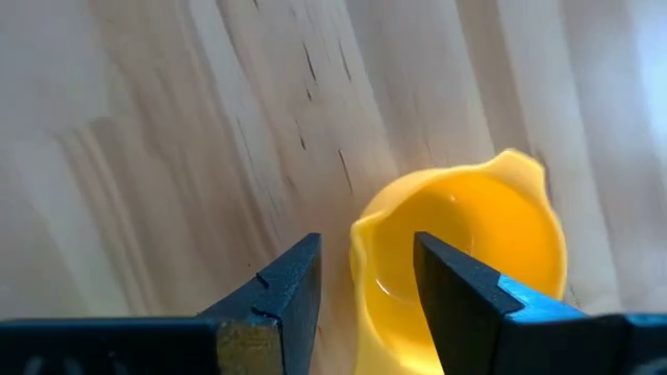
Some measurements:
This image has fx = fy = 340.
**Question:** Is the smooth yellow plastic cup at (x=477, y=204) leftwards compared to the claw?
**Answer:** No.

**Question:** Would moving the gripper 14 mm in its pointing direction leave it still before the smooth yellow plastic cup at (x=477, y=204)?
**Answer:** Yes.

